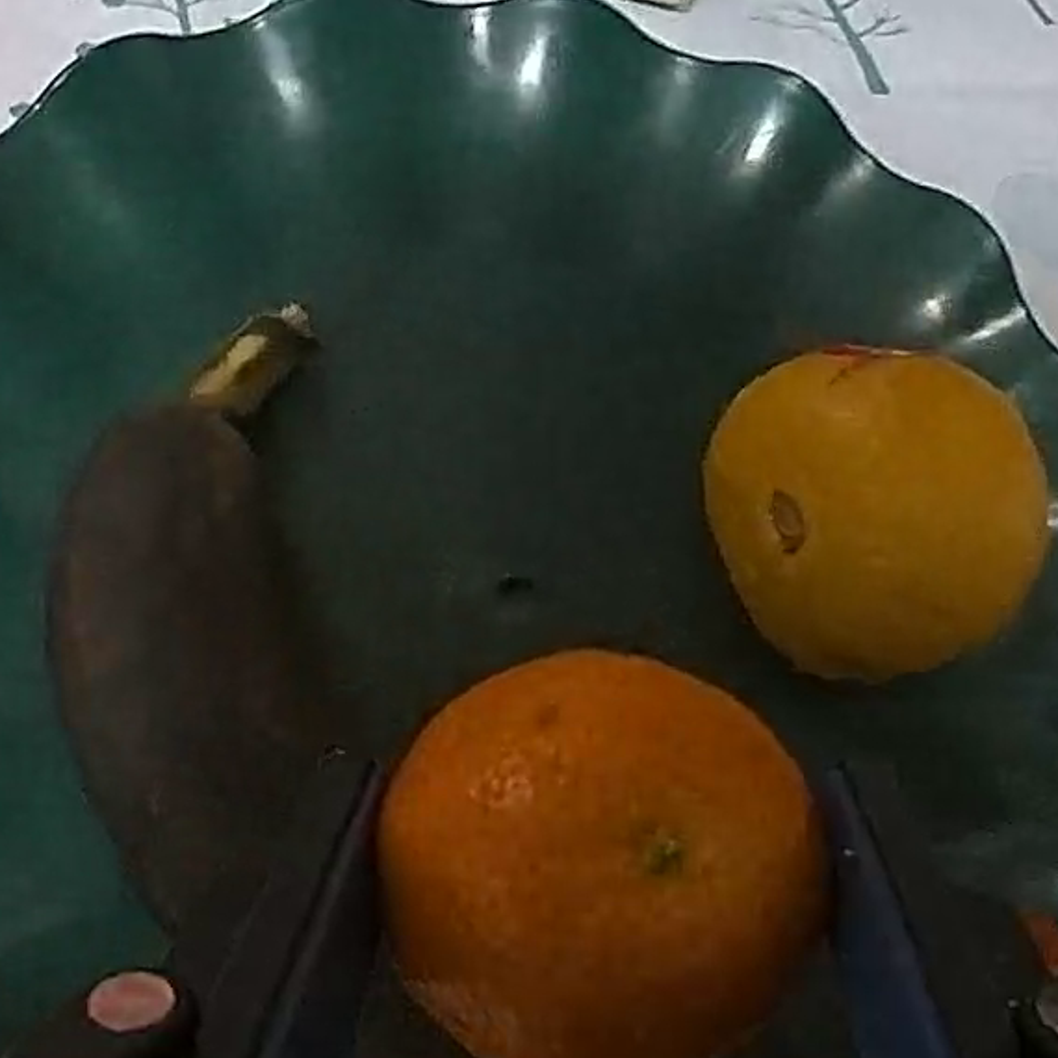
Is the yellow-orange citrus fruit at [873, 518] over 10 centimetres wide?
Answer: No.
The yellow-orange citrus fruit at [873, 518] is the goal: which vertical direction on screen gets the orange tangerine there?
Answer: Up.
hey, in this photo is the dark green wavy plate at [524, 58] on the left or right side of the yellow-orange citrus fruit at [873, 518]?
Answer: Left.
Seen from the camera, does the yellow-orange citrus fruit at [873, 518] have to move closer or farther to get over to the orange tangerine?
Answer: Closer.
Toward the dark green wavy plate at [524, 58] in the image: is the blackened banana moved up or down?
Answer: Up.
